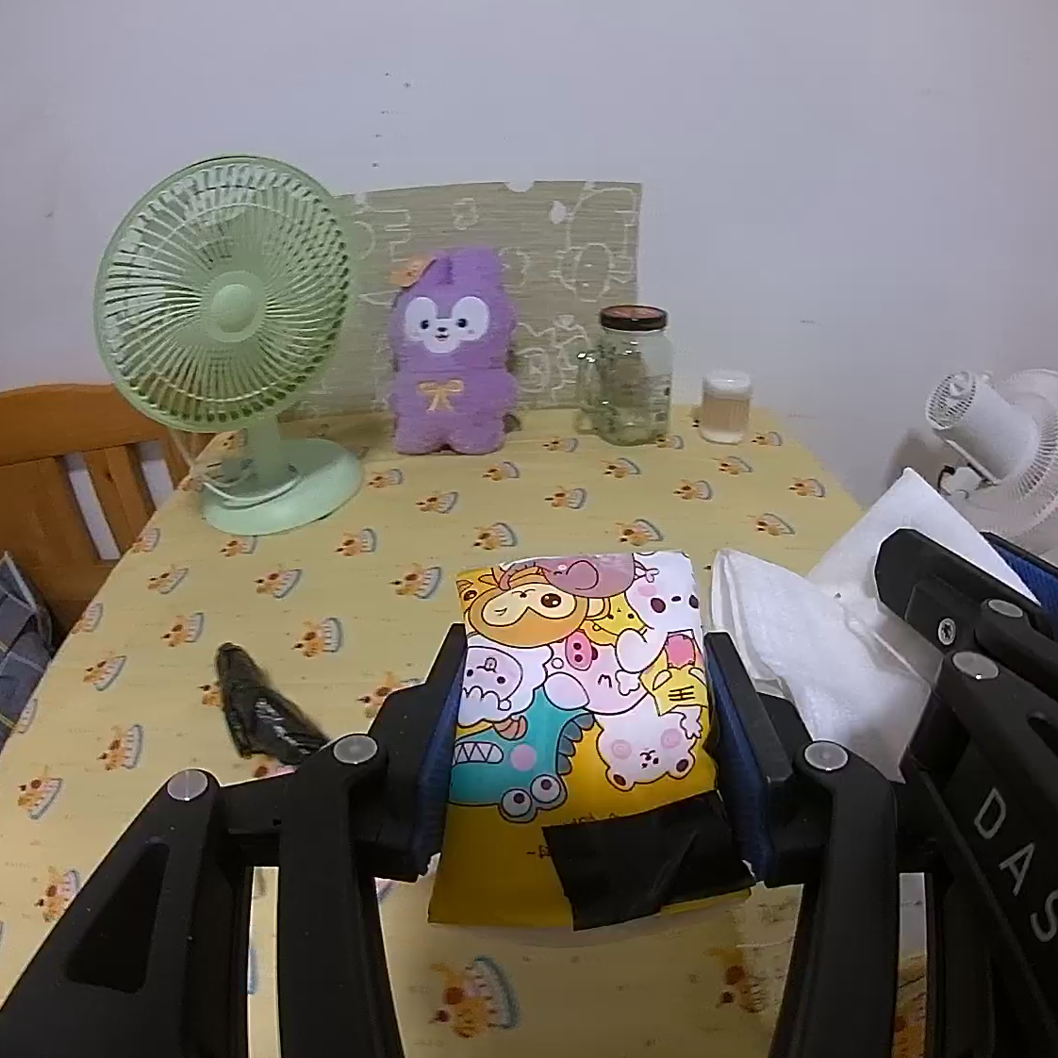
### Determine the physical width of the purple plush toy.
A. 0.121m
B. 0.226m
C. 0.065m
A.

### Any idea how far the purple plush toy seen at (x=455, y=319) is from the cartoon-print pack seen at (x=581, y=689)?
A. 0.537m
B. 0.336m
A.

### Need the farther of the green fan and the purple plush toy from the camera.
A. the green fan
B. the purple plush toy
B.

